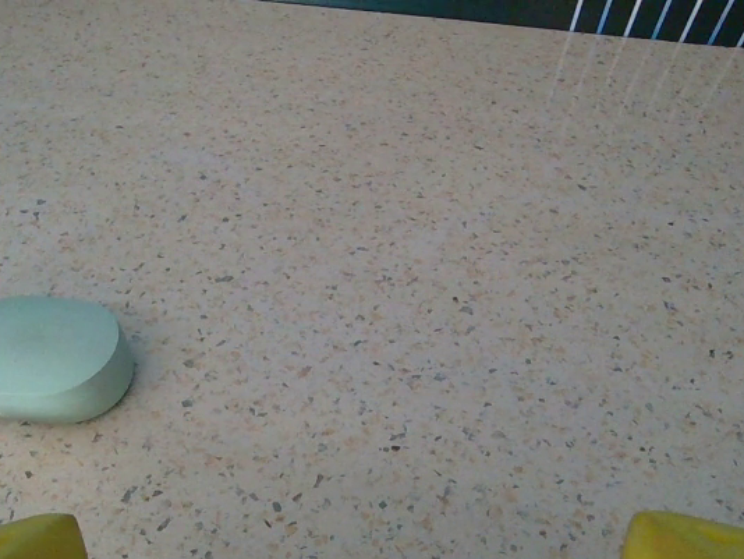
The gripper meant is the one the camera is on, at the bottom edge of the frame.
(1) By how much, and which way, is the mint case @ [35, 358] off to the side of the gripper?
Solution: left 10.0 centimeters
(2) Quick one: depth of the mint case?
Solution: around 17.3 centimeters
